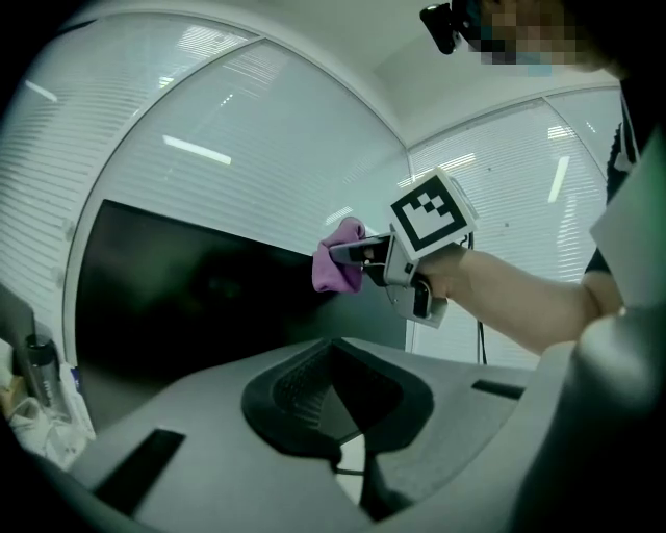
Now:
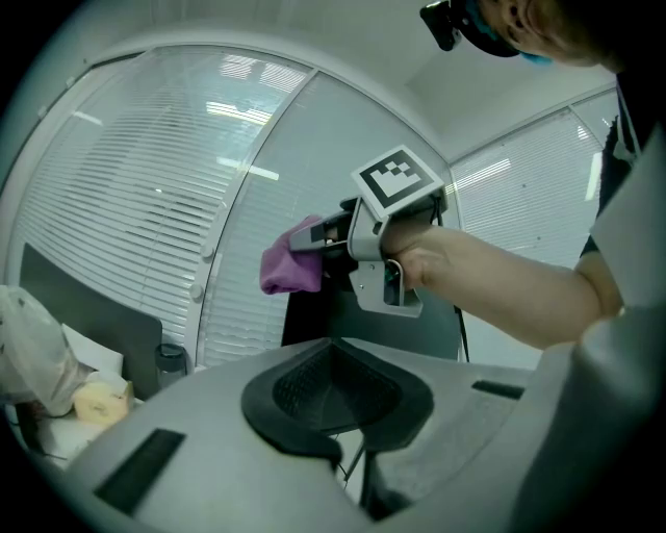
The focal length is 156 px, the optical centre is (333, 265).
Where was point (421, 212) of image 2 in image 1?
moved
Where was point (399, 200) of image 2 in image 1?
moved
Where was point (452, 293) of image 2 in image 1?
moved
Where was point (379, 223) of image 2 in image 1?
moved
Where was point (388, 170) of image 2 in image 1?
moved
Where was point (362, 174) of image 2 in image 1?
moved
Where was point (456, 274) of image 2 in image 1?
moved
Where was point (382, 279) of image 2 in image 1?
moved
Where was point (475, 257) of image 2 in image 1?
moved
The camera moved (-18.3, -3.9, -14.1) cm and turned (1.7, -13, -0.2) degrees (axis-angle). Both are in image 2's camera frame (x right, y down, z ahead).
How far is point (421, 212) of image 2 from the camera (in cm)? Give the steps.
Same point in image 1: it moved, so can't triangulate
Estimated depth ≈ 14.0 cm
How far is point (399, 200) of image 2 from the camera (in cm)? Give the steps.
Same point in image 1: it moved, so can't triangulate
Estimated depth ≈ 11.7 cm
